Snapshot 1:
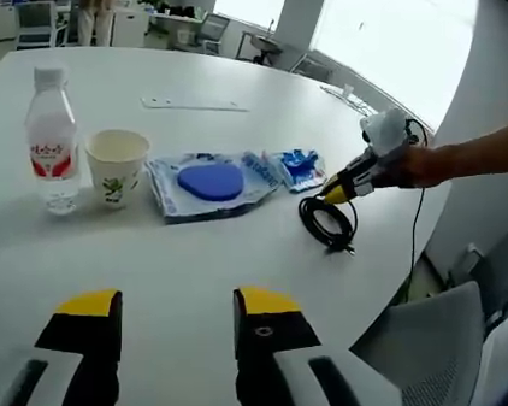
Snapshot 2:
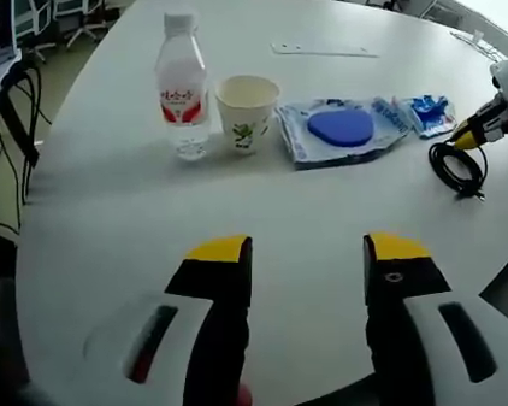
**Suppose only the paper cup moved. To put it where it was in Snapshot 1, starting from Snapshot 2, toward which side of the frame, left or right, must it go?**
left

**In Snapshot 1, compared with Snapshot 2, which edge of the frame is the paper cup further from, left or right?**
right

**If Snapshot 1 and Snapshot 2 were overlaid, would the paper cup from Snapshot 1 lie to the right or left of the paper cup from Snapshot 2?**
left

